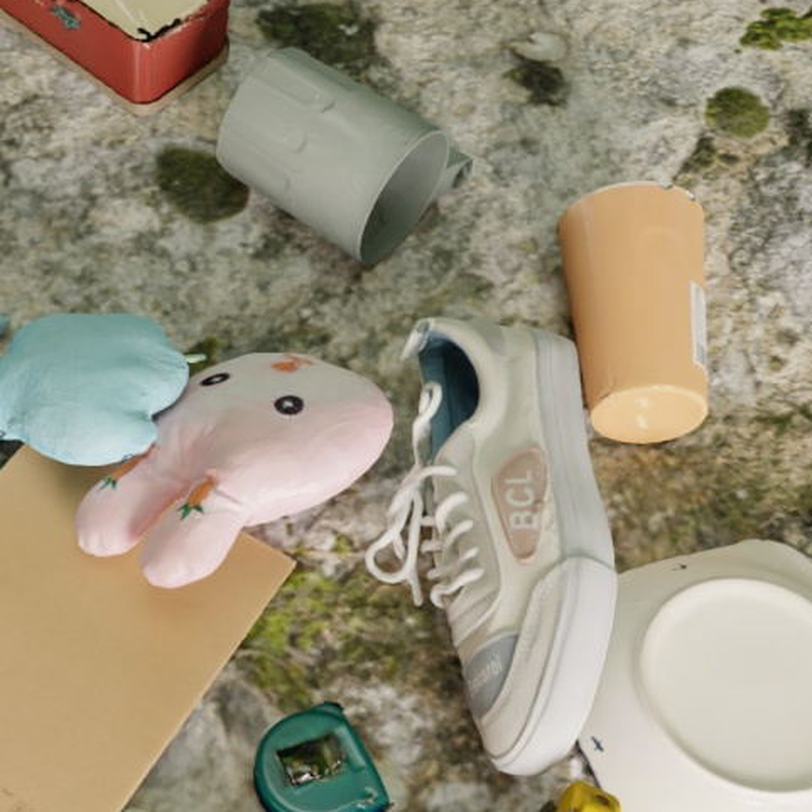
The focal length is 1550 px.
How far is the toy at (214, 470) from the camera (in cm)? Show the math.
Endpoints: (82, 551), (365, 376)
Real size ≈ 16.0 cm
Size in the image = √((365 − 82)² + (551 − 376)²) = 333 px
Distance from the camera = focal length × real size ÷ size in the image = 1550 × 16.0 ÷ 333 = 74.5 cm
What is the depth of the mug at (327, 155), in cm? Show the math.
Endpoints: (238, 85), (425, 212)
Real size ≈ 12.7 cm
Size in the image = √((425 − 238)² + (212 − 85)²) = 226 px
Distance from the camera = focal length × real size ÷ size in the image = 1550 × 12.7 ÷ 226 = 87.1 cm
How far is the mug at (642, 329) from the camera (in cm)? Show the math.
Endpoints: (627, 183), (644, 445)
Real size ≈ 13.8 cm
Size in the image = √((644 − 627)² + (445 − 183)²) = 263 px
Distance from the camera = focal length × real size ÷ size in the image = 1550 × 13.8 ÷ 263 = 81.3 cm
